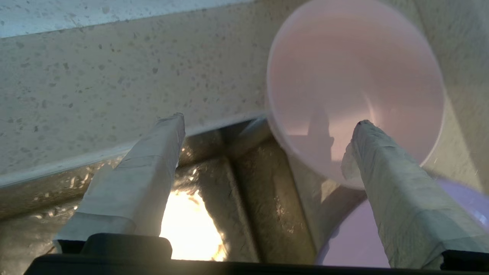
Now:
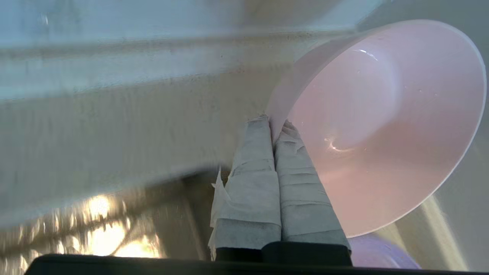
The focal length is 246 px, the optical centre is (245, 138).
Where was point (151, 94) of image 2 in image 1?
[180, 25]
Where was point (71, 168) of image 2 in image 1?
[97, 113]
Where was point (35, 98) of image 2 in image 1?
[47, 28]
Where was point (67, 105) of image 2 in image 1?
[85, 39]
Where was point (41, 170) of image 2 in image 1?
[66, 114]
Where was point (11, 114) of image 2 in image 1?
[26, 48]
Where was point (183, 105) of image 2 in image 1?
[220, 40]
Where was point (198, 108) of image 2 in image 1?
[237, 43]
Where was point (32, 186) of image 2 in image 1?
[58, 131]
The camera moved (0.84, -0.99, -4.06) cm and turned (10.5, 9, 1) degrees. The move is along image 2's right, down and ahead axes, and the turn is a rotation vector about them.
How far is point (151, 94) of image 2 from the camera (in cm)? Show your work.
In image 1: (180, 25)
Lens distortion: small
Without the rotation = (180, 25) rotated by (-10.5, -9, -1) degrees = (141, 73)
Parallax in y = 73 − 94 = -21 px
Pixels from centre = 73 − 138 = -65 px
Depth = (focal length × move down − pixels from centre × move ahead) / parallax = (246 × (-0.99) − (-65) × (-4.06)) / (-21) = (-243.54 − 263.9) / (-21) = -507.44 / (-21) = 24.2 cm
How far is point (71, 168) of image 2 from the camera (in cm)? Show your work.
In image 1: (97, 113)
Lens distortion: small
Without the rotation = (97, 113) rotated by (-10.5, -9, -1) degrees = (38, 161)
Parallax in x = 38 − 71 = -33 px
Pixels from centre = 38 − 245 = -207 px
Depth = (focal length × move right − pixels from centre × move ahead) / parallax = (246 × 0.84 − (-207) × (-4.06)) / (-33) = (206.64 − 840.42) / (-33) = -633.78 / (-33) = 19.2 cm
